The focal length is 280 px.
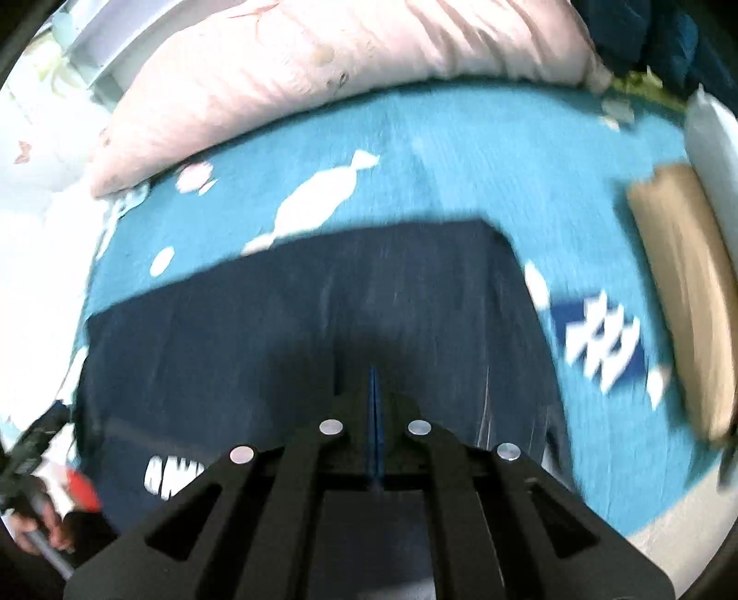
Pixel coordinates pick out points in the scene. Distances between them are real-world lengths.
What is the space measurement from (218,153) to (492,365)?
503 mm

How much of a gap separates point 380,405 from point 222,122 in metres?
0.44

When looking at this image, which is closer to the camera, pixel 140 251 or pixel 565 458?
pixel 565 458

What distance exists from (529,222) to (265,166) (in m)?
0.32

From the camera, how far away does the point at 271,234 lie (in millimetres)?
277

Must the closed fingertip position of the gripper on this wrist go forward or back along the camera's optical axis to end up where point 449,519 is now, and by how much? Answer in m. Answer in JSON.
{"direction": "back", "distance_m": 0.084}

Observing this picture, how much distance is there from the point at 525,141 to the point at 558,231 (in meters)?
0.13

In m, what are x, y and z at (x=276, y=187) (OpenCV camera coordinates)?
(-0.110, -0.135, 0.308)

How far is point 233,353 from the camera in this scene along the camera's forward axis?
199 mm

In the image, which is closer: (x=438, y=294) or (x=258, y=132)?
(x=438, y=294)

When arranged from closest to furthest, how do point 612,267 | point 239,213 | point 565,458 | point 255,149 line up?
point 565,458 < point 612,267 < point 239,213 < point 255,149

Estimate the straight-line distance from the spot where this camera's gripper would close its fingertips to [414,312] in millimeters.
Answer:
64

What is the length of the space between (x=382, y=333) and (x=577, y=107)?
427 millimetres

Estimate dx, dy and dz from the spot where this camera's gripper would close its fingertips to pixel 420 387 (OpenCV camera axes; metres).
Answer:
(0.029, 0.013, 0.029)

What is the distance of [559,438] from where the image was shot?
13.4 cm

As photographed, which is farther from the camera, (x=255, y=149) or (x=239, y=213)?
(x=255, y=149)

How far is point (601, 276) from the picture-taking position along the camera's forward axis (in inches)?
6.85

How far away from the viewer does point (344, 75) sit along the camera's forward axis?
28.6cm

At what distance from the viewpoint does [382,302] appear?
18.6 centimetres

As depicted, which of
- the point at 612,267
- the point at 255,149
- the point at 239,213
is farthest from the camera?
the point at 255,149

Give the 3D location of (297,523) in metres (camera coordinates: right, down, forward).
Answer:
(-0.015, 0.046, 0.044)

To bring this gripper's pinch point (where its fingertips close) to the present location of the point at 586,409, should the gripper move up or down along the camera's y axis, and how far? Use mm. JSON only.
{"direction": "down", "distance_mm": 38}

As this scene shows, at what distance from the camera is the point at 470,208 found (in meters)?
0.23

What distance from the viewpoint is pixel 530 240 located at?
0.20 m

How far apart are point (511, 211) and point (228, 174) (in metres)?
0.37

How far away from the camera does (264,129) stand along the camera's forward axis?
38.5 cm

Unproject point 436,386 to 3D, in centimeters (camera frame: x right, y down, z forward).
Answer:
(3.9, 4.9, 15.7)
